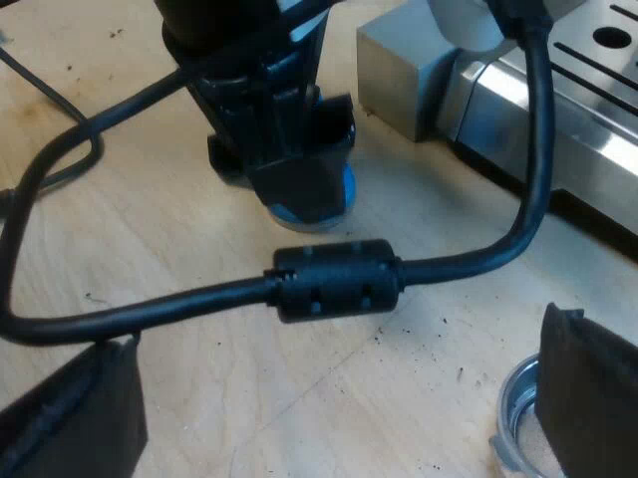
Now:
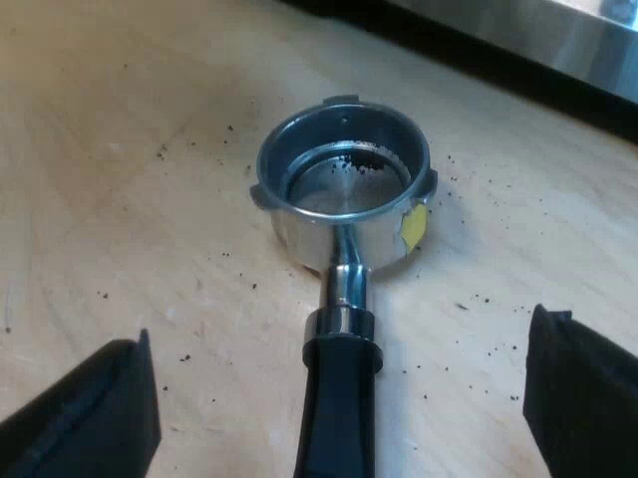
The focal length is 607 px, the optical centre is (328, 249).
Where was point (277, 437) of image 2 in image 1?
out of view
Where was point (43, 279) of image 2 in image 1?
[264, 453]
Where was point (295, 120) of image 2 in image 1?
[535, 365]
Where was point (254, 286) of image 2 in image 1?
out of view
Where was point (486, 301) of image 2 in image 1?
out of view
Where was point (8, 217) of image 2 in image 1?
[237, 377]
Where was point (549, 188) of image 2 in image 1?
out of view
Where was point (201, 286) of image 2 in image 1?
out of view
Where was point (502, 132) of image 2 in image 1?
out of view
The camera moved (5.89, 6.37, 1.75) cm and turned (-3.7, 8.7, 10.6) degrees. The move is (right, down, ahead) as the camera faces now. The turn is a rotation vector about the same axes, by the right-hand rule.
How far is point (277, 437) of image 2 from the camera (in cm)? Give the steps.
Match in image 1: out of view, so can't triangulate
Depth by eye: about 19.7 cm
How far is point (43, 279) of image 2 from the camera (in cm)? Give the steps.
Match in image 1: (264, 453)
Lens distortion: small
Without the rotation = (264, 453) rotated by (3.7, -8.7, -10.6) degrees = (207, 431)
Disparity in x = 207 - 43 = 164 px
Pixels from centre = 207 - 328 = -121 px
Depth = (focal length * move right - pixels from centre * move ahead) / disparity = (607 * 5.89 - (-121) * 1.75) / 164 = (3575.23 - (-211.75)) / 164 = 3786.98 / 164 = 23.1 cm
